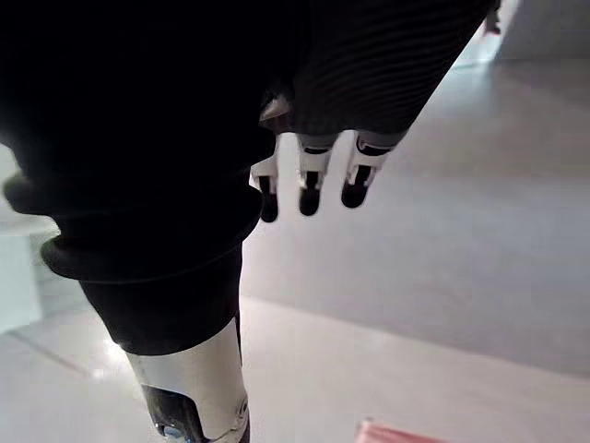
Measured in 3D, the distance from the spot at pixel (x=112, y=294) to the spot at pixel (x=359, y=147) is 12.0 cm.
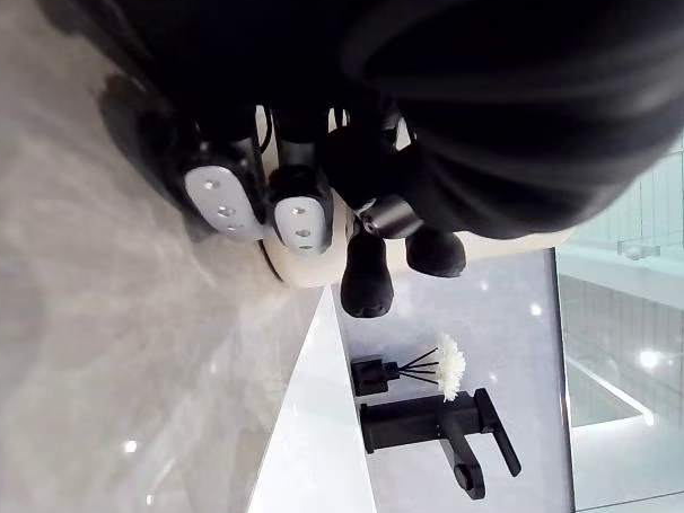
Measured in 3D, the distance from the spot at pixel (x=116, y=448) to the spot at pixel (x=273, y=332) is 7.0 cm.
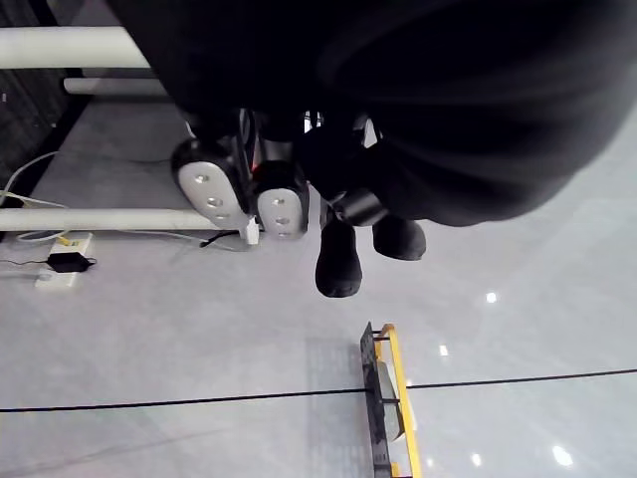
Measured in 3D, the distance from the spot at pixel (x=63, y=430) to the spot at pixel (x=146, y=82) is 123.0 cm.
